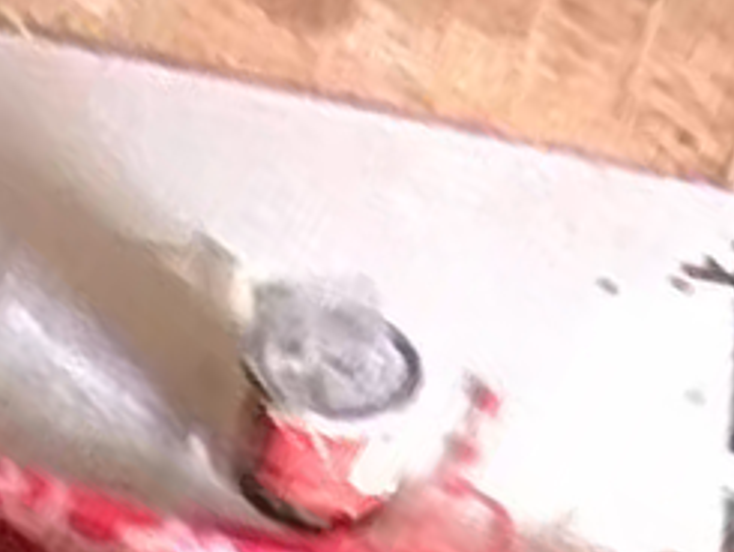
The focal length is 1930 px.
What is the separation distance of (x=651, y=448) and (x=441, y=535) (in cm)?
12.6

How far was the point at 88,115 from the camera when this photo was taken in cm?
96.2

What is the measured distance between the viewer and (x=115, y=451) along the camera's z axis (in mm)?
842

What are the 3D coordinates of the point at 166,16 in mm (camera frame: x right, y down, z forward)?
(-106, -137, 1014)

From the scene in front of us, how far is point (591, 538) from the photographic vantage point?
2.737ft

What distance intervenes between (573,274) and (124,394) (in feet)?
0.766

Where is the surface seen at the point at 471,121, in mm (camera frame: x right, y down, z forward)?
(54, -80, 1012)

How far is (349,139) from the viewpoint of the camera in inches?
38.21

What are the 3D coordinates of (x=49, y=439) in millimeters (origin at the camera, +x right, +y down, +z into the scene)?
(-140, 72, 848)

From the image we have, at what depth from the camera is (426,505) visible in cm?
81.8

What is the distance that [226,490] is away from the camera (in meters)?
0.825

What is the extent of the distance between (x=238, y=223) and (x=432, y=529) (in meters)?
0.202

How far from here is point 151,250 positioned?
37.25 inches

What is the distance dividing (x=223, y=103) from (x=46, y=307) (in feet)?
0.517

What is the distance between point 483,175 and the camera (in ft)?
3.208

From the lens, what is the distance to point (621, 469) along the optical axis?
2.818 feet

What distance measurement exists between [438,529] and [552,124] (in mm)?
278
